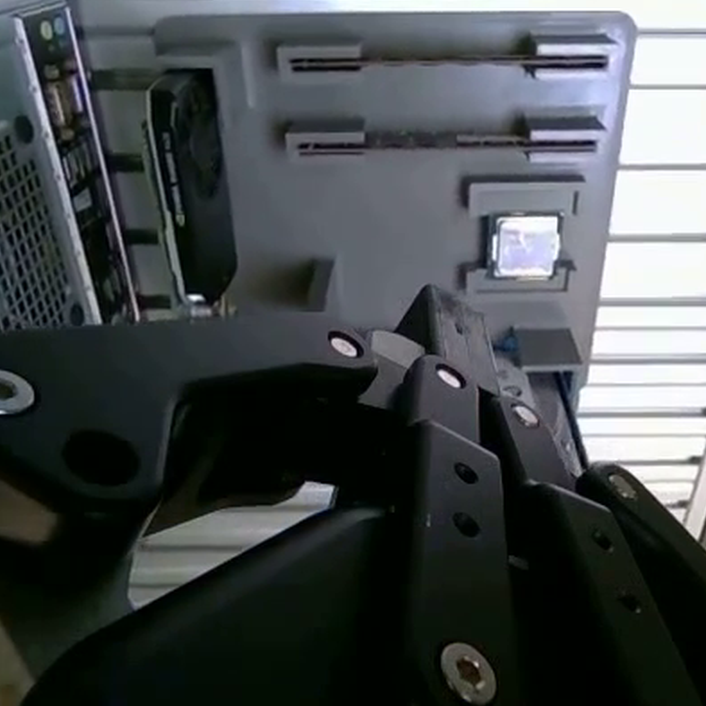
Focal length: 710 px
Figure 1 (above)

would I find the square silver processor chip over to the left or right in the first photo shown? right
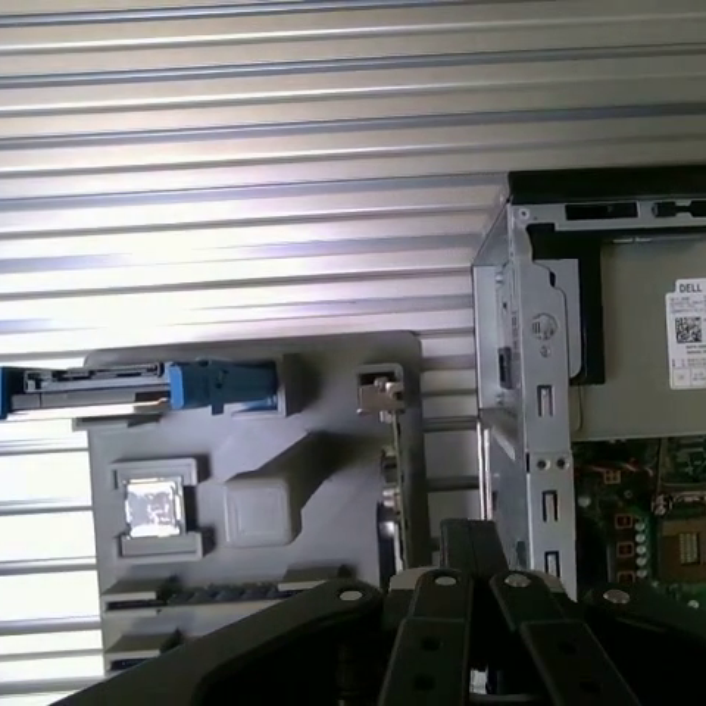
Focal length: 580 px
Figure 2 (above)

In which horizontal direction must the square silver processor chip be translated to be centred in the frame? right
